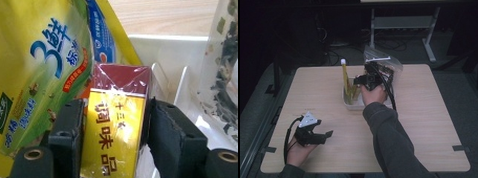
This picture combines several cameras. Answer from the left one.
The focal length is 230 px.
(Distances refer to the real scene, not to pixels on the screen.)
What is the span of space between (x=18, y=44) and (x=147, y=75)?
0.062 meters

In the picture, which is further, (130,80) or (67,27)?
(67,27)

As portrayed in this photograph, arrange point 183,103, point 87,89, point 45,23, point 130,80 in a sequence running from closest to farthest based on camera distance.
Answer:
point 130,80 → point 45,23 → point 87,89 → point 183,103

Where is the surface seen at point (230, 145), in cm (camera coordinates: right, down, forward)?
(10.4, 5.3, 22.3)

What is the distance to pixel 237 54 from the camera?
14.1 cm

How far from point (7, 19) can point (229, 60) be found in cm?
12.9

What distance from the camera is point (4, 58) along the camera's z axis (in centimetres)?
9.5

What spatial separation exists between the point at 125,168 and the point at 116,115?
2.1 centimetres

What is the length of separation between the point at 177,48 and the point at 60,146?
151mm

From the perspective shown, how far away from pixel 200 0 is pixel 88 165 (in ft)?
0.954

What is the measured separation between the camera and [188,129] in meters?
0.077

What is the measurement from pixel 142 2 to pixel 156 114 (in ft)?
0.951

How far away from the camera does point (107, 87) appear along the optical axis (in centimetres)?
9.6

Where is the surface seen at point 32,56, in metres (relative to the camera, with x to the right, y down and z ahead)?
(-0.044, -0.017, 0.114)

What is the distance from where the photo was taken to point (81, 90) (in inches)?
5.51

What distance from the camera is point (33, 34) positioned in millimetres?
114

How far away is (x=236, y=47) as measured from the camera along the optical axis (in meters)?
0.138

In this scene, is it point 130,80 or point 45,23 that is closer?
point 130,80

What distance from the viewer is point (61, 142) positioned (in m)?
0.070

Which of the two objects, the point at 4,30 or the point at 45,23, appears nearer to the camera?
the point at 4,30

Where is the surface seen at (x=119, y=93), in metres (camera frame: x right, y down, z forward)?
(0.000, 0.002, 0.095)

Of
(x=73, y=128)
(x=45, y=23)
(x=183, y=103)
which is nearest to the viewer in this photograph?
(x=73, y=128)

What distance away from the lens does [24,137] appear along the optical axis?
10.6 cm
